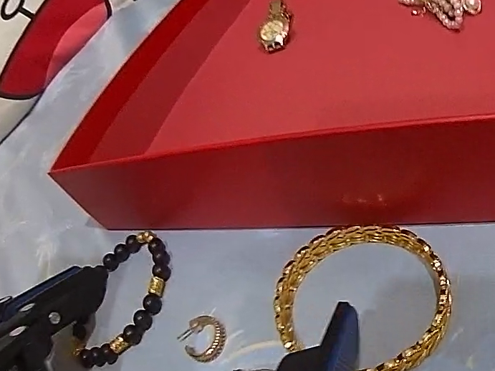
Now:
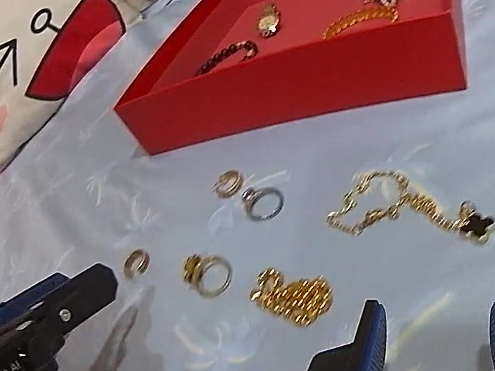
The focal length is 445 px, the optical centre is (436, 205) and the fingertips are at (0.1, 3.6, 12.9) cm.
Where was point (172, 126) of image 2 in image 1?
[122, 202]
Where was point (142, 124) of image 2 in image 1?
[84, 196]
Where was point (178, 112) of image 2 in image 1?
[125, 188]
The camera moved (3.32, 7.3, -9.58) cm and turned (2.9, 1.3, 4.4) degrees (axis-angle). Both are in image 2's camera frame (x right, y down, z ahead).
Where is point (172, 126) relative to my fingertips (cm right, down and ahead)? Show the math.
Match in image 1: (122, 202)
Lens distortion: too large to triangulate
Estimated depth ≈ 26.0 cm
Right of the camera ≈ -17.9 cm
Down from the camera ≈ -5.4 cm
From the fingertips = (right, down, depth) − fingertips = (-17.9, -5.4, 26.0) − (0.1, 3.6, 12.9) = (-18.0, -9.0, 13.1) cm
Between the fingers? no
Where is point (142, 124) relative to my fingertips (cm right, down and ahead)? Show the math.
Match in image 1: (84, 196)
Lens distortion: too large to triangulate
Estimated depth ≈ 25.8 cm
Right of the camera ≈ -20.6 cm
Down from the camera ≈ -5.6 cm
From the fingertips = (right, down, depth) − fingertips = (-20.6, -5.6, 25.8) − (0.1, 3.6, 12.9) = (-20.7, -9.2, 12.9) cm
Between the fingers? no
